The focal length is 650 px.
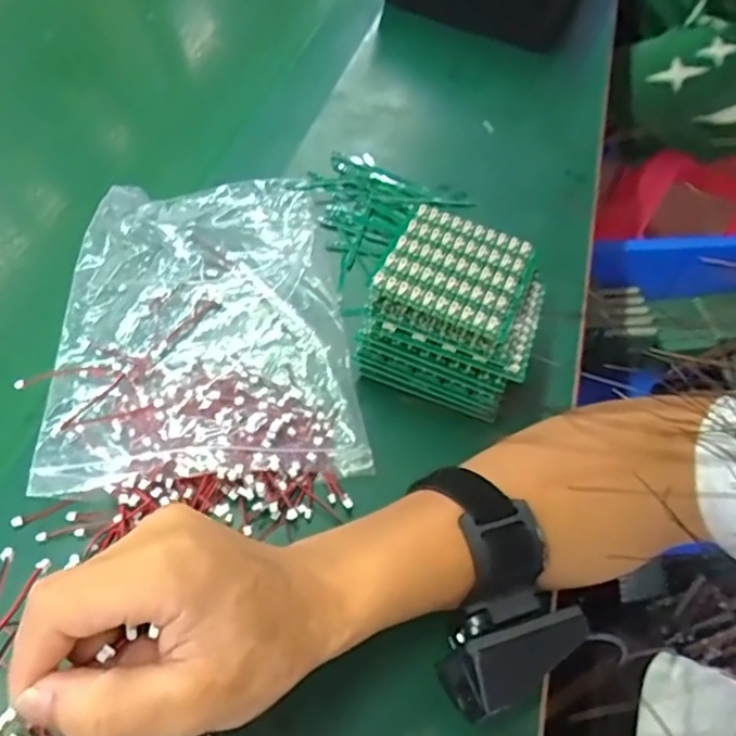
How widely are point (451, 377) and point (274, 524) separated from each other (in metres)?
0.129

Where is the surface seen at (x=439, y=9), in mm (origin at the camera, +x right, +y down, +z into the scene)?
(91, -461, 836)

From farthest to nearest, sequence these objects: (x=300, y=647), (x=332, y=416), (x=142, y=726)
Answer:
(x=332, y=416) > (x=300, y=647) > (x=142, y=726)

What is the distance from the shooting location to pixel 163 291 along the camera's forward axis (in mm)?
425

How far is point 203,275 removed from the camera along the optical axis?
1.436 feet

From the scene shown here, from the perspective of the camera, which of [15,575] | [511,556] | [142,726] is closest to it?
[142,726]

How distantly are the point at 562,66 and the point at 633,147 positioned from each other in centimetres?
62.0

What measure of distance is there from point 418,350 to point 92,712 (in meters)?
0.236

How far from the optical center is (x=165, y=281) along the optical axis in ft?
1.413

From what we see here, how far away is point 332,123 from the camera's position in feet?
1.914

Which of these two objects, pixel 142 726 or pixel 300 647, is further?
pixel 300 647

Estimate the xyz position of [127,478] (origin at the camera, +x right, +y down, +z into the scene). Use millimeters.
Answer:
(-123, 56, 333)

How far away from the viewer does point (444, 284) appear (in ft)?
1.202

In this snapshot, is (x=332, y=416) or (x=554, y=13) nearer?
(x=332, y=416)

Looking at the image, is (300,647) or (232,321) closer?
(300,647)

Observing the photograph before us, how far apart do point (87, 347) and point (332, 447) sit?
0.160 metres

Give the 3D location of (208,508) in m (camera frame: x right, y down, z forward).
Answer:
(-0.083, 0.073, 0.340)

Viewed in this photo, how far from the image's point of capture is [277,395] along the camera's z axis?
38.8 cm

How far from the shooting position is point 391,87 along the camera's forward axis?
0.611 metres

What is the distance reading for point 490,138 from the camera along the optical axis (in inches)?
23.02

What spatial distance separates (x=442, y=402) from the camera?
0.392 m

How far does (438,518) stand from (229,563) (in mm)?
99

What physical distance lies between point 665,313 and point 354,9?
576 mm
